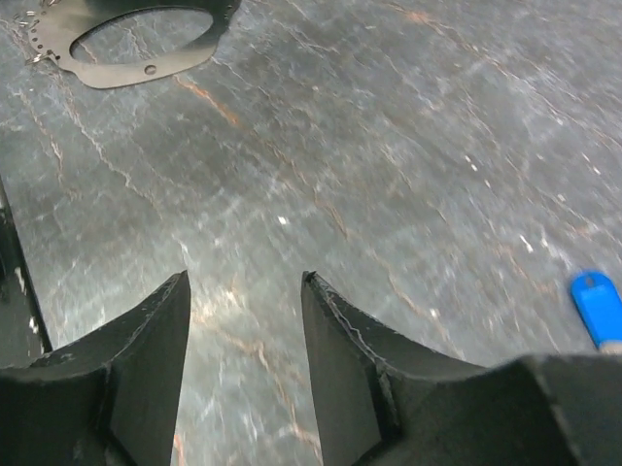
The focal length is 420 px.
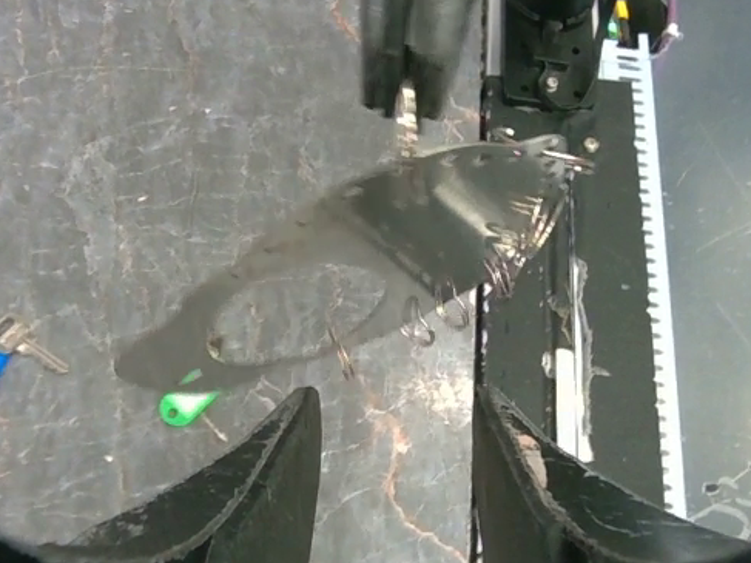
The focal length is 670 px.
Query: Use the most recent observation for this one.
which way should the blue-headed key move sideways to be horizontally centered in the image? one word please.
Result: right
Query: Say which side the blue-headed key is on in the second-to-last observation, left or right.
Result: right
